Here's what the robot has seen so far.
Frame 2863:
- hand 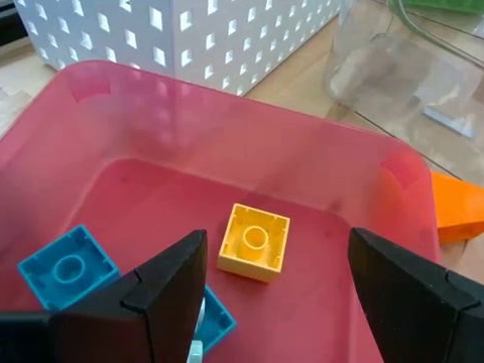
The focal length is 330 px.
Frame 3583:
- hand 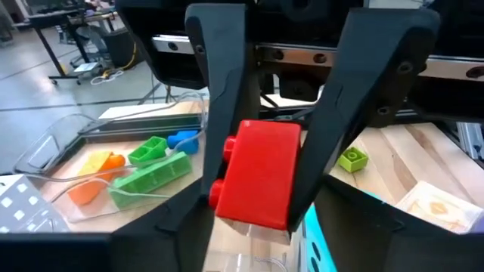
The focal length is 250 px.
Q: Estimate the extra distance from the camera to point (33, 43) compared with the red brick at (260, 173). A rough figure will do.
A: 514 centimeters
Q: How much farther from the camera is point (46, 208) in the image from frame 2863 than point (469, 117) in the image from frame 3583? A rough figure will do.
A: 6 centimeters
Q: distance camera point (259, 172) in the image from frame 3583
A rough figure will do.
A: 7 centimeters
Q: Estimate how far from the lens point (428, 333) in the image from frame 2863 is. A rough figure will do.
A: 6 centimeters
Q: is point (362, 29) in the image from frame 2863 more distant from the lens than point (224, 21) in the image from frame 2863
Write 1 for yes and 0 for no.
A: 1
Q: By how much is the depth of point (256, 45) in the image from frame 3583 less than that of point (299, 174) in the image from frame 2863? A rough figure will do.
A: 8 centimeters
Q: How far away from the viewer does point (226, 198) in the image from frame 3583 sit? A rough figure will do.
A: 7 centimeters
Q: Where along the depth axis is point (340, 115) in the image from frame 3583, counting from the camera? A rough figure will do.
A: 8 centimeters
